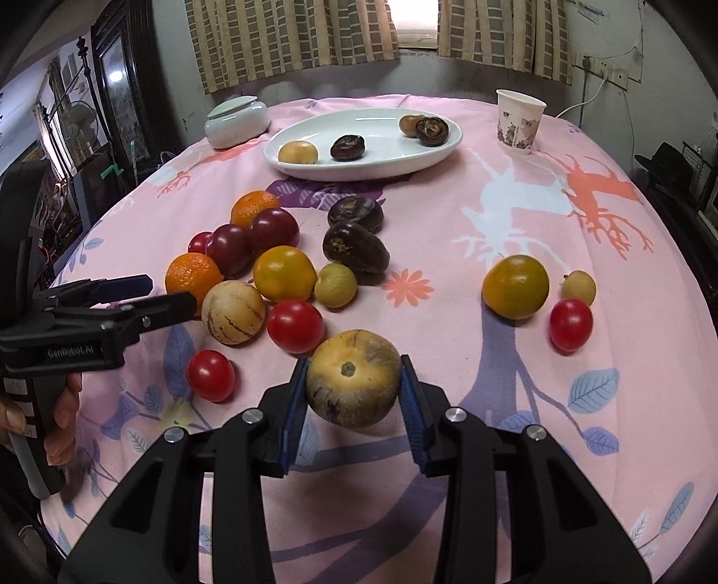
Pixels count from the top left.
Hauling the brownish-yellow fruit seen at x=355, y=369 over to the striped pale fruit seen at x=233, y=309, which side of the brownish-yellow fruit seen at x=355, y=369 is the trailing side, left or right?
right
To check whether a tray fits between them, you run a ruler from the striped pale fruit seen at x=233, y=309 toward the brownish-yellow fruit seen at x=355, y=369. Which way in the picture does it point, left or right?
right
If you set aside whichever of the yellow-orange tomato seen at x=285, y=272 and the brownish-yellow fruit seen at x=355, y=369 is farther from the camera, is the yellow-orange tomato seen at x=285, y=272 what remains?
no
Sweeping upward from the bottom border of the picture, would the yellow-orange tomato seen at x=285, y=272 be reached after the brownish-yellow fruit seen at x=355, y=369?
yes
